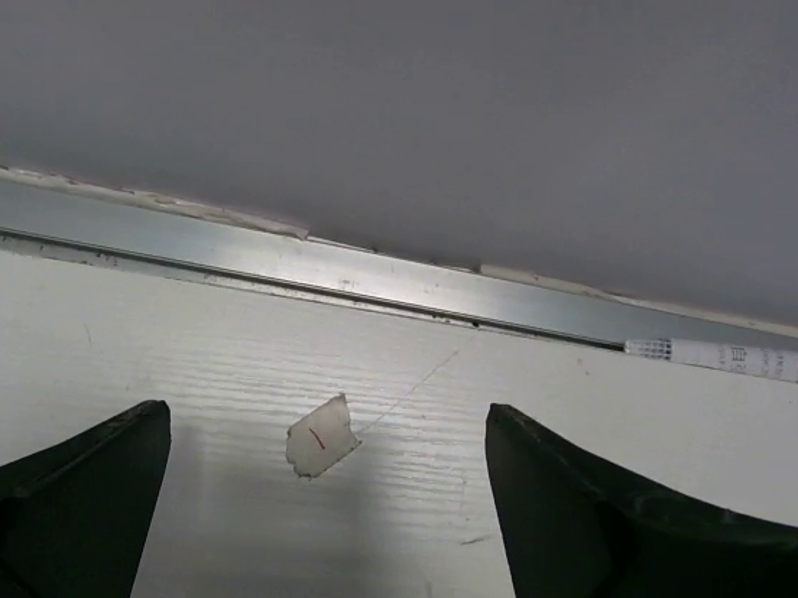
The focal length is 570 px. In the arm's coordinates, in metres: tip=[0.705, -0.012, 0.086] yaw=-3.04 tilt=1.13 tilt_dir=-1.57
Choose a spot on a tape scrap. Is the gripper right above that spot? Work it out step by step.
Tape scrap: at (321, 436)
Spot straight below the gripper: (298, 435)
Offset right in the image: about 0.009 m
Offset up in the image: about -0.001 m
Image right, in the arm's axes = (cos(yaw), sin(yaw)) = (cos(-3.04), sin(-3.04)) = (-0.995, -0.101)
Image up, in the arm's axes = (-sin(yaw), cos(yaw)) = (0.101, -0.995)
Move = offset right * image right + offset up * image up = 0.009 * (-0.995, -0.101) + (-0.001) * (0.101, -0.995) = (-0.009, 0.000) m
Goal = tip + move = (0.705, -0.012) + (-0.009, 0.000) = (0.696, -0.012) m
Distance to move = sqrt((-0.009)^2 + 0.000^2) = 0.009 m
Lined up (within 0.02 m)? 0.009 < 0.02, so yes
